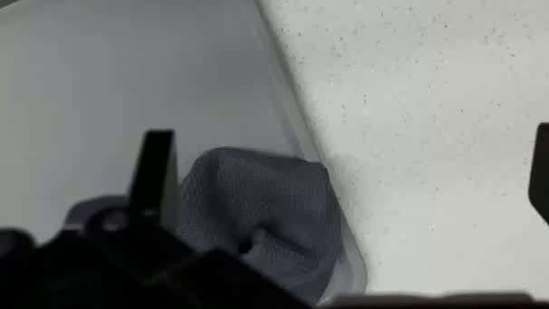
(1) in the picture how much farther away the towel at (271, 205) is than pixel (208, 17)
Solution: 89 mm.
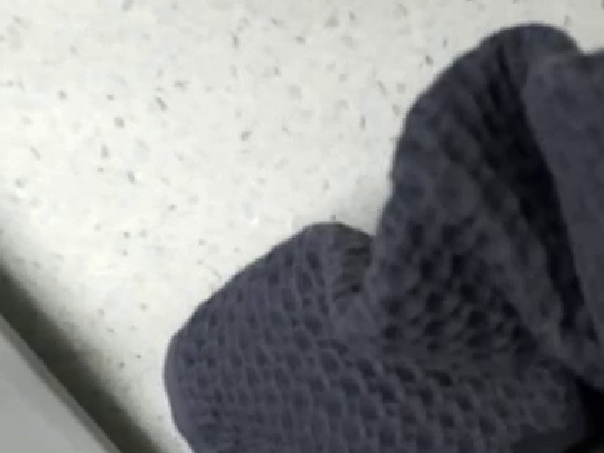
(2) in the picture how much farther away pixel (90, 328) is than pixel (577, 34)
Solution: 67 mm.
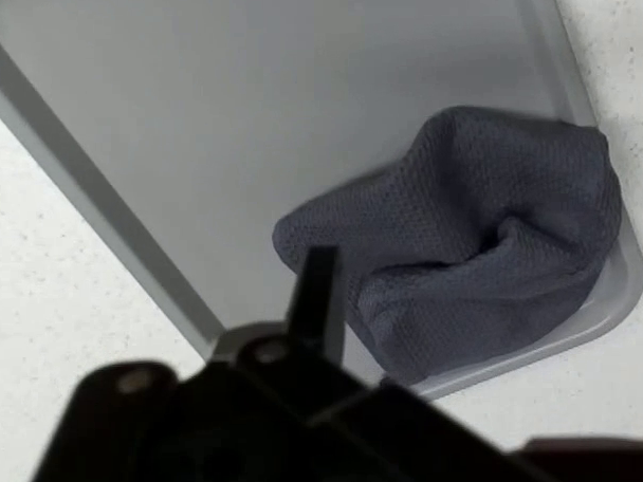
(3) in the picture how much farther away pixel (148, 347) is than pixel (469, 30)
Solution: 144 mm.
